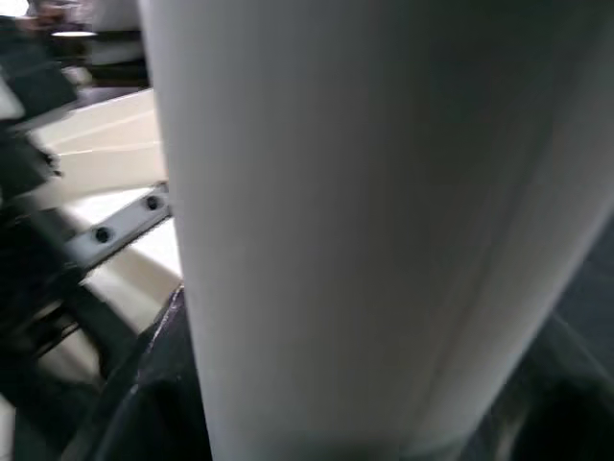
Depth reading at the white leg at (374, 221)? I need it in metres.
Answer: 0.049 m
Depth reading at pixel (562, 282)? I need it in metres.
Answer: 0.064 m
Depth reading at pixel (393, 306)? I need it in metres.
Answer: 0.055 m
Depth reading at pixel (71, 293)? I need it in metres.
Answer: 0.131 m
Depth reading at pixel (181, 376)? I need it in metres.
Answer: 0.059 m
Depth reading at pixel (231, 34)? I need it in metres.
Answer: 0.043 m
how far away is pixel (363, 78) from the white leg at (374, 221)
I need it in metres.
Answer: 0.017 m
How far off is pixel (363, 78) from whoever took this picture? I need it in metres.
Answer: 0.042 m
